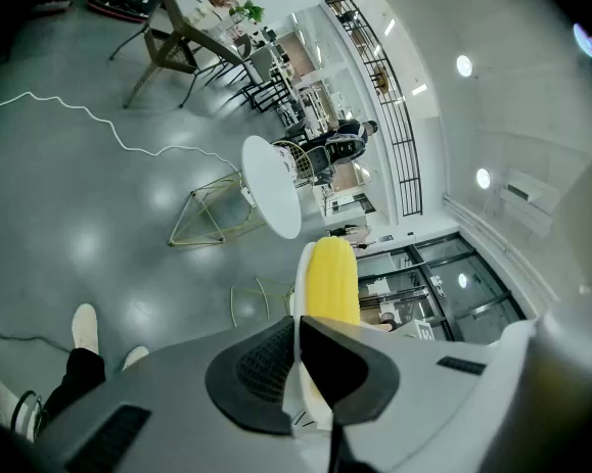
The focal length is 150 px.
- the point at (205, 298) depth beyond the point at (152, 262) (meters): 0.24
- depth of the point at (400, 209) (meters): 5.03
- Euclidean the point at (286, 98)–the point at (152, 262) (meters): 3.85
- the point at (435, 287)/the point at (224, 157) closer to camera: point at (224, 157)
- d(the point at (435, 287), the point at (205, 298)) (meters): 4.70
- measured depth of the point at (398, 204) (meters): 4.94
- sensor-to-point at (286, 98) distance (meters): 2.76
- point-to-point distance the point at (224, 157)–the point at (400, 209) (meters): 5.82
